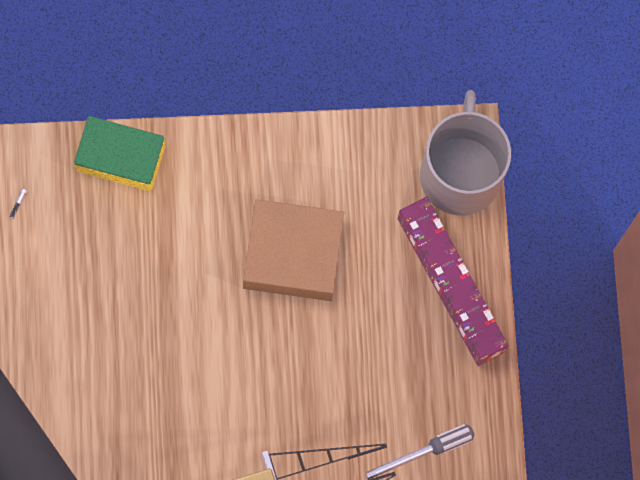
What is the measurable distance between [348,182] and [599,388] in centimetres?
89.7

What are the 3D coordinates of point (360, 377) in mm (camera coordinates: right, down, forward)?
(44, 150, 2399)

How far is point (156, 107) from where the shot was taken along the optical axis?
3.299 metres

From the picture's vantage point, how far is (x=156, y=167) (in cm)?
242.4

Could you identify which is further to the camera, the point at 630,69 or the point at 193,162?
the point at 630,69

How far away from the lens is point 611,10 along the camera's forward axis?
3.358m

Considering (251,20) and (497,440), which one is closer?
(497,440)

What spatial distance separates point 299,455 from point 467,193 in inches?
13.65

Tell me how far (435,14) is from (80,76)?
547 millimetres

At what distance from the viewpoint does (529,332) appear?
323.2 centimetres

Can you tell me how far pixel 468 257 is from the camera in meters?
2.435

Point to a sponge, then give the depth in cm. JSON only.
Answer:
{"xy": [119, 153], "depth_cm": 241.6}

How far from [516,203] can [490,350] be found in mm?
934

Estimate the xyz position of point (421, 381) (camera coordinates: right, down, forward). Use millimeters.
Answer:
(111, 155, 2400)

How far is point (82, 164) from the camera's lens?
2.411m

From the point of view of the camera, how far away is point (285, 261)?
2385mm

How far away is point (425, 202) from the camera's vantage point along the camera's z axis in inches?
94.74

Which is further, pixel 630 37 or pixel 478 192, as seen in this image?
pixel 630 37
